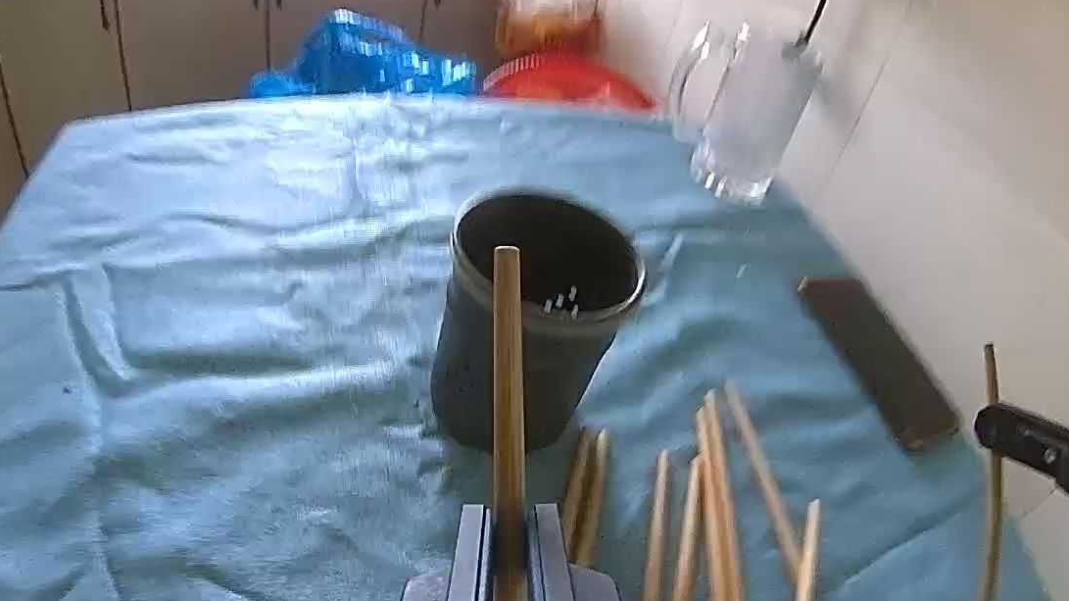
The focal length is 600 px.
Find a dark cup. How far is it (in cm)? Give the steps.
Pixel: (583, 273)
Edge pixels: (525, 416), (557, 196)
Size in the image = √((557 − 525)² + (416 − 196)²) = 222 px
Physical size ≈ 10.2 cm
Depth = focal length × physical size ÷ size in the image = 600 × 10.2 ÷ 222 = 27.6 cm
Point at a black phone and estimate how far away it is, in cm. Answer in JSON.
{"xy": [850, 317], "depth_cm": 42.4}
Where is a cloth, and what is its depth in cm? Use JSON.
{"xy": [180, 458], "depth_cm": 25.7}
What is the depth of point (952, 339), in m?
0.50
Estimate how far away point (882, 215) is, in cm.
57.3
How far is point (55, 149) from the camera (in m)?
0.40
